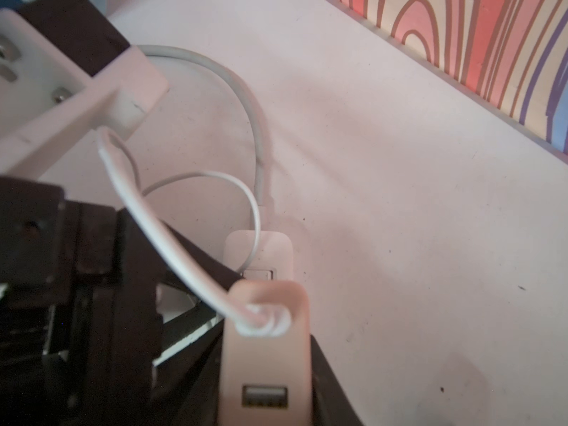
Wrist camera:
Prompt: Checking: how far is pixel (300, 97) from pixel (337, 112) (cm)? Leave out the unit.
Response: 3.4

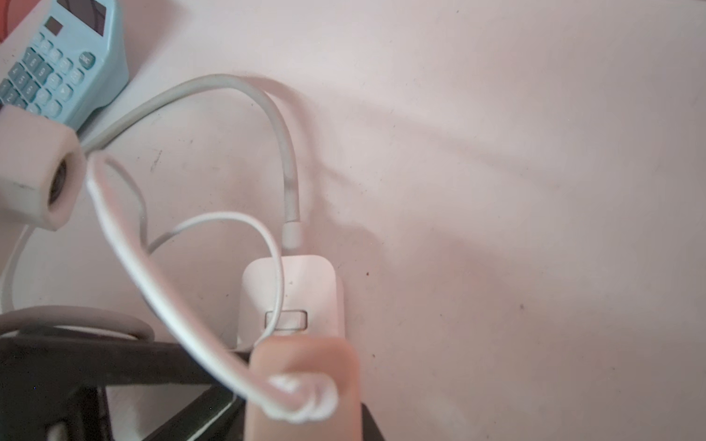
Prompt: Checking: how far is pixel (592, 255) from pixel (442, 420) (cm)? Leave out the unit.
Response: 8.8

